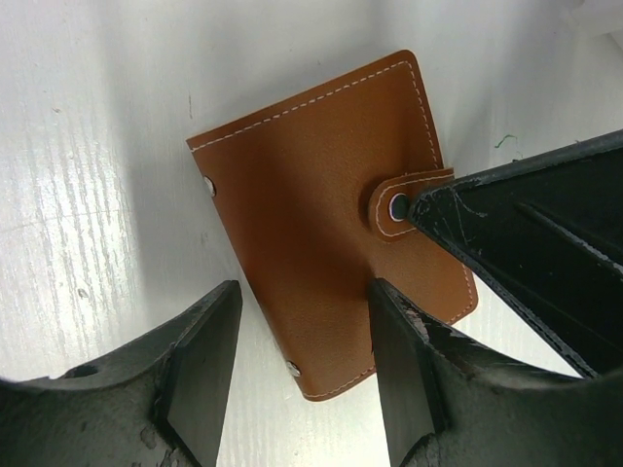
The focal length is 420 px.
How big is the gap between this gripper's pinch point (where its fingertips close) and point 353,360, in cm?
3.6

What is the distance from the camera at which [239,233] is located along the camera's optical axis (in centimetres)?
13.8

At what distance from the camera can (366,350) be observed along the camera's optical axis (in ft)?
0.521

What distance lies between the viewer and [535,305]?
0.112 metres

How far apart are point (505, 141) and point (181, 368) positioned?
15.2cm

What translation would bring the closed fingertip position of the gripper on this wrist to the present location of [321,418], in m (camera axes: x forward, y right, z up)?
(0.026, 0.008, -0.059)

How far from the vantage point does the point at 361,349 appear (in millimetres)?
158

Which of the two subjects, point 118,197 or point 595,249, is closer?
point 595,249

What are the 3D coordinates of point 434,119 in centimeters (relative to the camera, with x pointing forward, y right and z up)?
(16.0, 4.7, 4.4)

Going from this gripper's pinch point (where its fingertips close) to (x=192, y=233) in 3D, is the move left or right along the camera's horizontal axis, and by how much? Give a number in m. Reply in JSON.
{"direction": "left", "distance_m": 0.037}

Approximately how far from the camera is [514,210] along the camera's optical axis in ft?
0.377

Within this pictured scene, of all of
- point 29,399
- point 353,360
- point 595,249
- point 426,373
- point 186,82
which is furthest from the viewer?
point 353,360

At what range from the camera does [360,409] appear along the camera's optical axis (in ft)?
0.590

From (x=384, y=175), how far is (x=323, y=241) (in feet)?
0.100

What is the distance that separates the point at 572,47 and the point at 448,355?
0.514 ft

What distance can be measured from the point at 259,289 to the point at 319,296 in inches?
0.83

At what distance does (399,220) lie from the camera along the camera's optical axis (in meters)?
0.147

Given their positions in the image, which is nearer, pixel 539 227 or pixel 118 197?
pixel 539 227

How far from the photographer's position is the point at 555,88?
0.173 m

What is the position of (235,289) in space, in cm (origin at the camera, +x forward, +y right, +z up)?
(13.8, -2.5, -1.8)

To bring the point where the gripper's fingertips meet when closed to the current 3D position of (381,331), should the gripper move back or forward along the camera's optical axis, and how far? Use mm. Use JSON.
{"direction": "back", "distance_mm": 26}

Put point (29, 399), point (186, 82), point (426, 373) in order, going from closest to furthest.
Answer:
point (29, 399)
point (426, 373)
point (186, 82)

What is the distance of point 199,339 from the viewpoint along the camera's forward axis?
93 millimetres

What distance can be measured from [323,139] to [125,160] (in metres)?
0.063

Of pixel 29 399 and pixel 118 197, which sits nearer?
pixel 29 399

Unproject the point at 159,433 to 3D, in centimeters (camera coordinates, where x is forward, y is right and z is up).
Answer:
(6.9, -2.5, -3.3)

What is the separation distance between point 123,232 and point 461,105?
0.432 feet
